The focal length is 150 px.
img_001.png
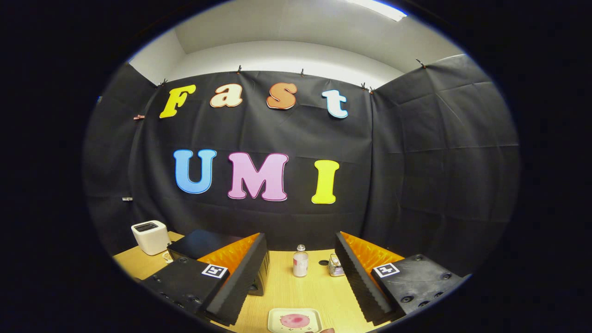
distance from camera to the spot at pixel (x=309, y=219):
91.4 cm
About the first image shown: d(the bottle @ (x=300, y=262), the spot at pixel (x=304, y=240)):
44.4 cm
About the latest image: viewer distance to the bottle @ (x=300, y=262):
47.9 cm
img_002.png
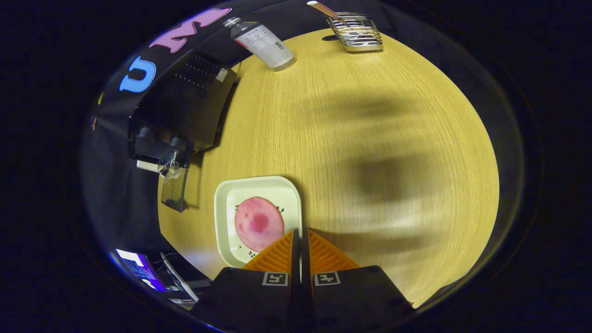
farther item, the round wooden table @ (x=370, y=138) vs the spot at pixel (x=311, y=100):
the spot at pixel (x=311, y=100)
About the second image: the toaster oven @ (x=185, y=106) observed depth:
18.3 cm
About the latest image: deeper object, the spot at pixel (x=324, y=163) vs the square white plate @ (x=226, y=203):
the square white plate @ (x=226, y=203)
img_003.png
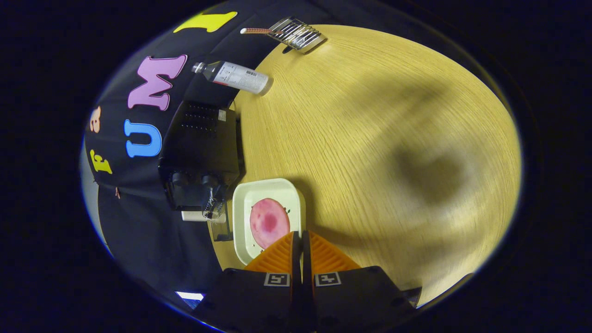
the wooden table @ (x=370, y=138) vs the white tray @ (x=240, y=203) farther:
the white tray
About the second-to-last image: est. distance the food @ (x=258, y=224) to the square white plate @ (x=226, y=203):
7.5 cm
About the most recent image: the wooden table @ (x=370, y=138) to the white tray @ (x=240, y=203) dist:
20.4 cm
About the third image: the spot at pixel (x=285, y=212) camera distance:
16.9 cm
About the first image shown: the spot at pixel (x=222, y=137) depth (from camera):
82.7 cm
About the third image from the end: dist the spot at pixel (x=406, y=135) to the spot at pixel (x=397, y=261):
95.3 cm
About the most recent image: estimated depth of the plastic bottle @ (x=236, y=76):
23.4 cm
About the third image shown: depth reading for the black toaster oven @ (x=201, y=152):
26.0 cm
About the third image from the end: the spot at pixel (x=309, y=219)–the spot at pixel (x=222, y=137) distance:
80.3 cm
